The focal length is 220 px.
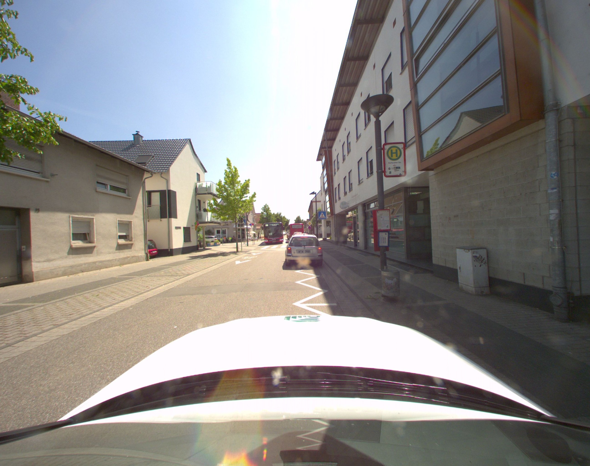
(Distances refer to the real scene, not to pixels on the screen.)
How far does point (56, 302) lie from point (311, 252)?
25.8ft

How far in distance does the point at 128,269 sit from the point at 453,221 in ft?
45.4

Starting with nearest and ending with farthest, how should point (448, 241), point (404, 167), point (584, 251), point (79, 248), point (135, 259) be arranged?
point (584, 251) < point (404, 167) < point (448, 241) < point (79, 248) < point (135, 259)

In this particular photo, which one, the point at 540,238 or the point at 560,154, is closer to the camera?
the point at 560,154

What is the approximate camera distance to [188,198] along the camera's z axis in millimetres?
21098

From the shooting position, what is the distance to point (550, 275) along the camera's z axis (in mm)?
3416

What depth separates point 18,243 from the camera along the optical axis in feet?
26.9

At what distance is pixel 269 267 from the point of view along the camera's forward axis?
9.97 meters

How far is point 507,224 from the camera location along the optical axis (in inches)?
168

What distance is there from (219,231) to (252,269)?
138ft

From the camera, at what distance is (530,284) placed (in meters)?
3.90

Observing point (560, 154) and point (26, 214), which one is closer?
point (560, 154)

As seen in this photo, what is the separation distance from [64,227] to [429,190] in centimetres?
1437

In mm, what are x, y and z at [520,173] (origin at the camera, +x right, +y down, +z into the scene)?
(3975, -1029, 3956)

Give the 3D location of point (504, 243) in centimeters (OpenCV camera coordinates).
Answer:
(404, 23, 434)

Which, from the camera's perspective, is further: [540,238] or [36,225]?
[36,225]

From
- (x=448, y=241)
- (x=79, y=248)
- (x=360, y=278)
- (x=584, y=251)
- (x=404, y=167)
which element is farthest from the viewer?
(x=79, y=248)

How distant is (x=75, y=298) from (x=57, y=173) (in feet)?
22.2

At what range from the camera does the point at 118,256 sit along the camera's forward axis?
12.4m

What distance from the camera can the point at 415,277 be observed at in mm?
6547

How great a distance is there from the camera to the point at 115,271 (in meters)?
10.8

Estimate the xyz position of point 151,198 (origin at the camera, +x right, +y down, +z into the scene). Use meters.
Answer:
(-12.10, -2.66, 18.14)

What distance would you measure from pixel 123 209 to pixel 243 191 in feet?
29.1
